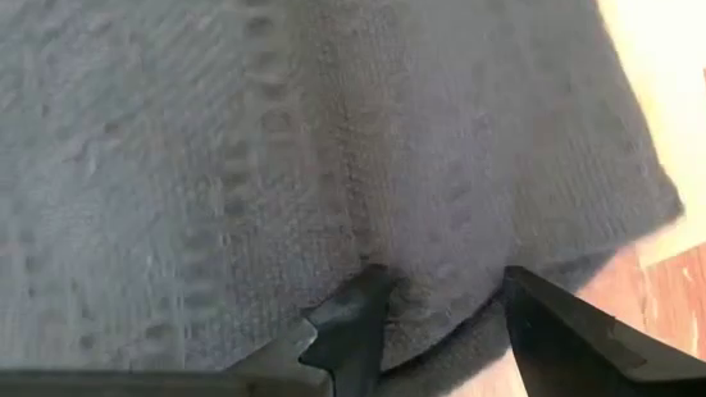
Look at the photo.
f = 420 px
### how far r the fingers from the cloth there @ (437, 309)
0.008m

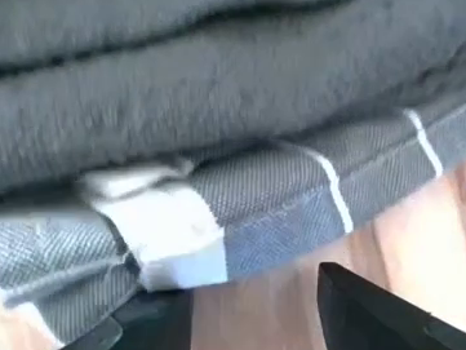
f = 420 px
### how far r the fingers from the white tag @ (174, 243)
0.034m

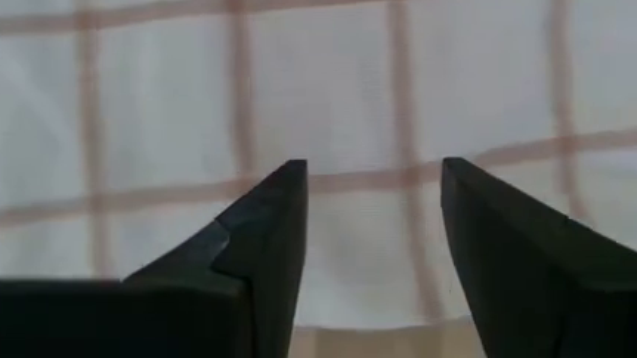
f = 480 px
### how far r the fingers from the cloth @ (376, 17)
0.083m

